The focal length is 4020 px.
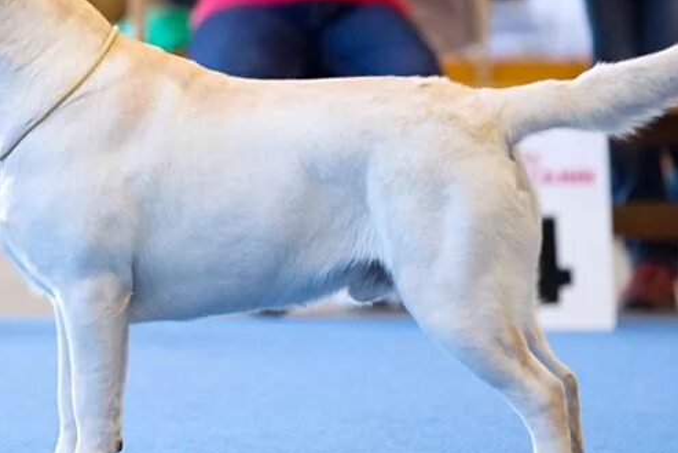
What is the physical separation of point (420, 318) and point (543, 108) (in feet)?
1.34

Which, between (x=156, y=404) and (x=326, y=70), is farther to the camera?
(x=326, y=70)

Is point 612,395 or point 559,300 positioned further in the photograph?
point 559,300

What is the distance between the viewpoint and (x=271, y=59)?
36.7 ft

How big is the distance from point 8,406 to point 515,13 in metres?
14.4

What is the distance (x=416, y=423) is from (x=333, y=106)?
1.63 meters

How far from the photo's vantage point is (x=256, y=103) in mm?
6867

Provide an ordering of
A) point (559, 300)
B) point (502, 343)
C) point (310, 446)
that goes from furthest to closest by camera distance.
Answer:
point (559, 300), point (310, 446), point (502, 343)

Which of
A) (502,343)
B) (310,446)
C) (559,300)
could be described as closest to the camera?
(502,343)

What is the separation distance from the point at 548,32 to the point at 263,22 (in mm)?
10480

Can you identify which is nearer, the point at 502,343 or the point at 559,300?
the point at 502,343

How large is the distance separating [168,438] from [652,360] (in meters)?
2.27

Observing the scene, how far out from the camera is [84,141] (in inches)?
267

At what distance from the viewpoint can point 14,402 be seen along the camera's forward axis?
8806 millimetres

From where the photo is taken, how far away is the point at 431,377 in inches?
372

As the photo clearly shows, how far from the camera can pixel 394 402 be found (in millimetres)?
8784

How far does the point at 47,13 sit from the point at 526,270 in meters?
1.00

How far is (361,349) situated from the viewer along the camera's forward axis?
410 inches

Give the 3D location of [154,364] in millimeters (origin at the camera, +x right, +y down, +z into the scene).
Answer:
(-454, 339, 9905)

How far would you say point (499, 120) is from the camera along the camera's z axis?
6.67 m

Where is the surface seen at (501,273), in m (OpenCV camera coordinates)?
(0.26, 0.08, 6.52)

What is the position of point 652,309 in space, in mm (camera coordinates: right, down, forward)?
(913, 240, 11729)

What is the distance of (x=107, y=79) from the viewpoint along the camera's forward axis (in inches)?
272
